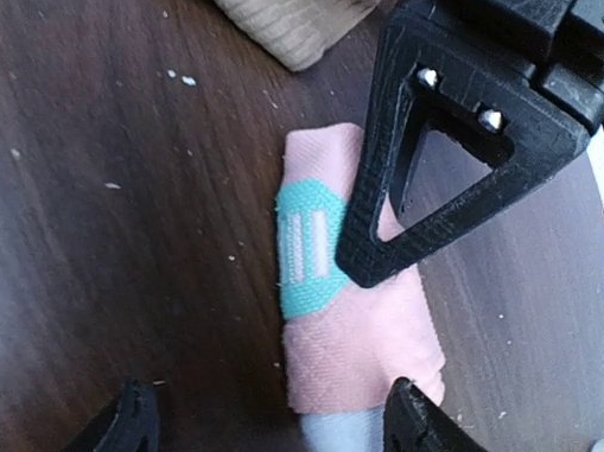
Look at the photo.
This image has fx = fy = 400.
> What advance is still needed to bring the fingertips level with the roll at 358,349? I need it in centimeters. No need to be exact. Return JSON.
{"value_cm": 2}
